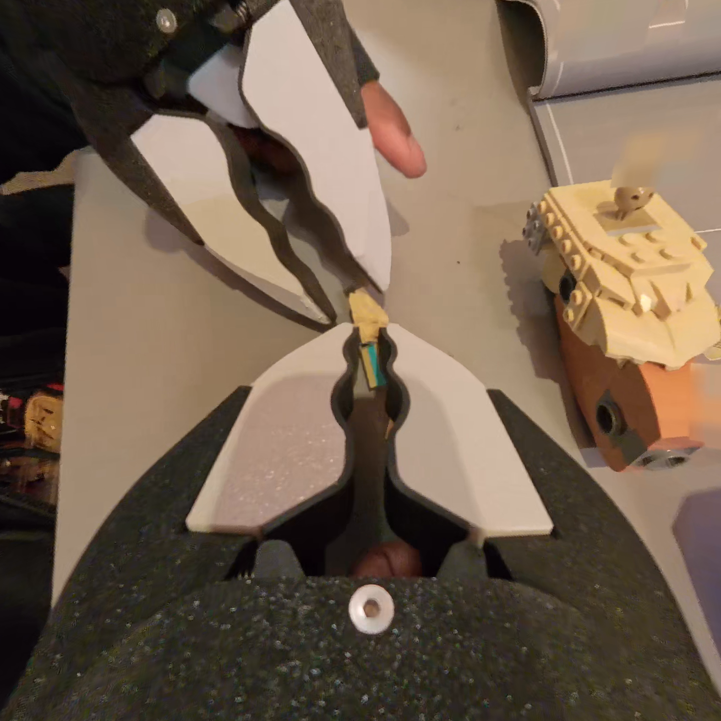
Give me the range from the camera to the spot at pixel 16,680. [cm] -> 16.7 cm.
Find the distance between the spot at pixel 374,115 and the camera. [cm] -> 14.1 cm.
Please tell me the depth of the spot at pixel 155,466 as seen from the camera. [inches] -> 2.9 in.
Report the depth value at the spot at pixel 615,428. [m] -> 0.121 m.
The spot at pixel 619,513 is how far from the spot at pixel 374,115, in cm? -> 15.0 cm.
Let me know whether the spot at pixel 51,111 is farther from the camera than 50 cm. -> No.
